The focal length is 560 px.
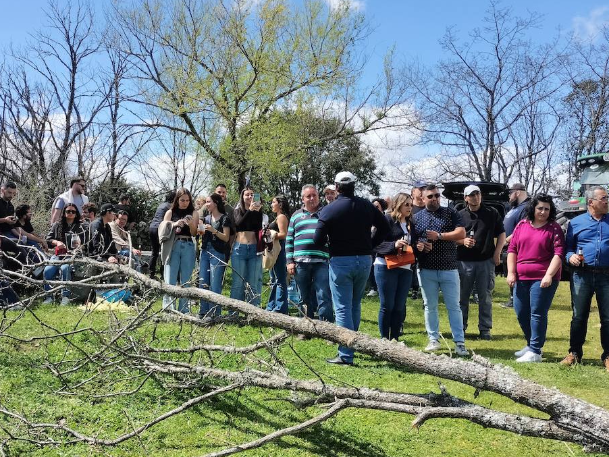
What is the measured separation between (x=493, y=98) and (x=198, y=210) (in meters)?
18.6

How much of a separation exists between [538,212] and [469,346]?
1750mm

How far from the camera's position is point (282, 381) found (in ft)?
12.4

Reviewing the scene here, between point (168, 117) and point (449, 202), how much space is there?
7.86 m

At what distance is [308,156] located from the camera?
1840cm

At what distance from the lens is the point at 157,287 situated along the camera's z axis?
13.6 feet

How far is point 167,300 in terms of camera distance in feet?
23.0

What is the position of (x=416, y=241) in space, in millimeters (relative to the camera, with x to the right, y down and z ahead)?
(1173, 140, 6134)

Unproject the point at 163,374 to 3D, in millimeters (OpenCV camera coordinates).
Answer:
(-1204, 1246, 4657)

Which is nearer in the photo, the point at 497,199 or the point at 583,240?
the point at 583,240

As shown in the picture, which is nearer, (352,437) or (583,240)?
(352,437)

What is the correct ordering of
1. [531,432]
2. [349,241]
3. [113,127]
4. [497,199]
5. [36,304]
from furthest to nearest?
[113,127] → [497,199] → [36,304] → [349,241] → [531,432]

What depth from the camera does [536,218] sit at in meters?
6.34

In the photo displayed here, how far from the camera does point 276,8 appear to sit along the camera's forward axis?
592 inches

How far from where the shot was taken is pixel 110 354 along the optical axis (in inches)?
189

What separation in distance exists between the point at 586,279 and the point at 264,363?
3.84 metres

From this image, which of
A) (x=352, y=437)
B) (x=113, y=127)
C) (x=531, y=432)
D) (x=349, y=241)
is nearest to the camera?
(x=531, y=432)

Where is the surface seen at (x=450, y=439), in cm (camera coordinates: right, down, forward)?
(107, 156, 423)

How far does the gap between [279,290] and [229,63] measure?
28.1ft

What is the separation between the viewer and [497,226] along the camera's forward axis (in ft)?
24.0

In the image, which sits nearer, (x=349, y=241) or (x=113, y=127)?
(x=349, y=241)

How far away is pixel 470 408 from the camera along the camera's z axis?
3.29m

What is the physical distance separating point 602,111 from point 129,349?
22.8 metres
